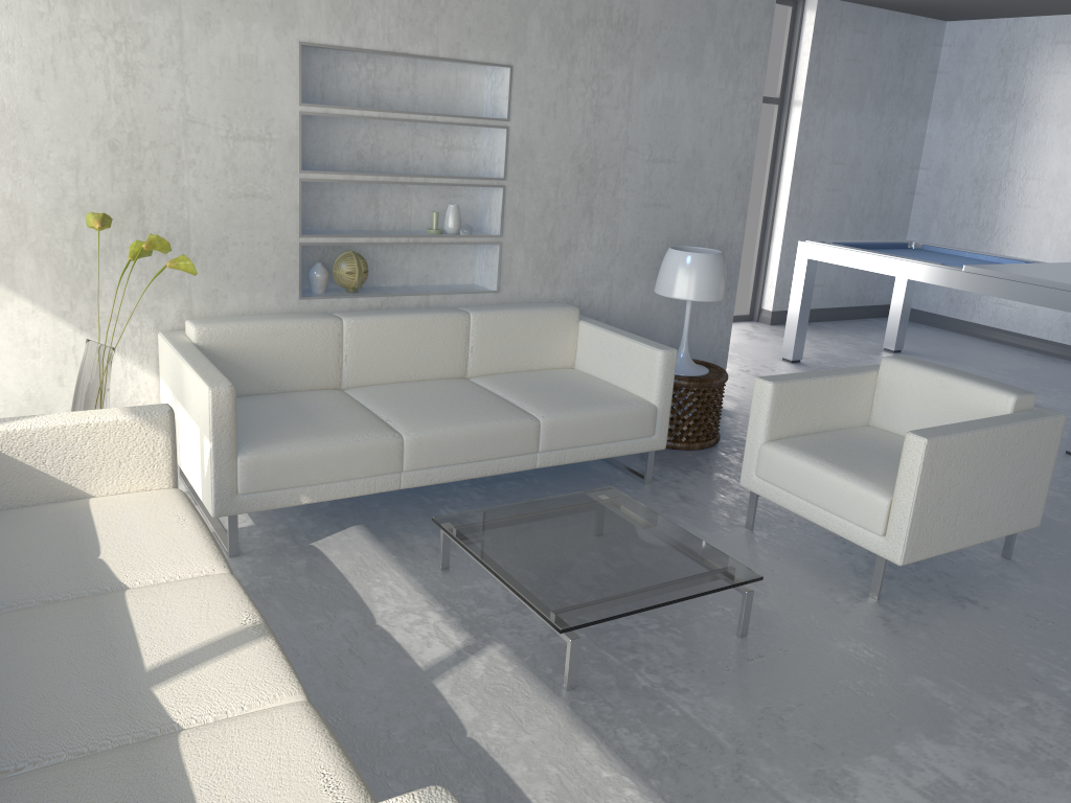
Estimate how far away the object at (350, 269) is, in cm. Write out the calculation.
Endpoints: (361, 255), (339, 285)
True size: about 16.0 cm
Size in pixels = sqrt((361 - 339)^2 + (285 - 255)^2) = 37 px
Focal length: about 930 px
Depth = focal length * true size / size in pixels = 930 * 16.0 / 37 = 402.2 cm
